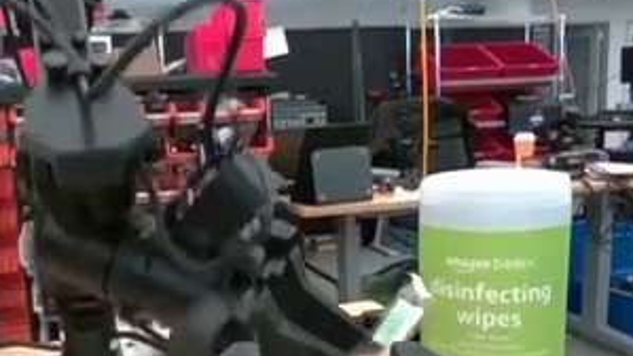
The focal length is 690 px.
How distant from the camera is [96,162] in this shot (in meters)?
0.327

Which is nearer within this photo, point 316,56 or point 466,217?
point 466,217

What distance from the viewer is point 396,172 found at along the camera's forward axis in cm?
282.9

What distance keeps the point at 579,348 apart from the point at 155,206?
3028 mm

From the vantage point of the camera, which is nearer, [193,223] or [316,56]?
[193,223]

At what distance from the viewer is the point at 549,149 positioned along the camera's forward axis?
3399 millimetres

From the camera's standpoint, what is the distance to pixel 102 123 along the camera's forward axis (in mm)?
336

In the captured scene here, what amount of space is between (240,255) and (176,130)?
1.965 metres

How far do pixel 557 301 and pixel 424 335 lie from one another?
0.316 feet

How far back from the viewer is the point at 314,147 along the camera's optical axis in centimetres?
232.4

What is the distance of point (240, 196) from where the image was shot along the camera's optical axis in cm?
36.6

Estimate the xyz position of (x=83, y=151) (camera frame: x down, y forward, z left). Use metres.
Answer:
(-0.012, 0.321, 0.112)

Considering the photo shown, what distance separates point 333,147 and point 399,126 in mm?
630

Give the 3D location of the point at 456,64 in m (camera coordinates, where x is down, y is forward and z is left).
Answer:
(-0.731, 4.725, -0.904)

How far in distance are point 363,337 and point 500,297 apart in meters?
0.115

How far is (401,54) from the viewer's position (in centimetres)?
516.6

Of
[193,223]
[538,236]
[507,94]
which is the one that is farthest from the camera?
[507,94]

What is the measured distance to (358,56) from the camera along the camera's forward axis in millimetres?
5004

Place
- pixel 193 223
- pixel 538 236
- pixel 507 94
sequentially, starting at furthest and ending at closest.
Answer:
pixel 507 94 → pixel 538 236 → pixel 193 223

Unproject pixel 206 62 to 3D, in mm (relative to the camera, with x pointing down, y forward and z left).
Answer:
(-384, 2344, 379)

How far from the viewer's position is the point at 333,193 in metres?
2.339

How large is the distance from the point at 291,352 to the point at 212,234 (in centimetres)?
7.7
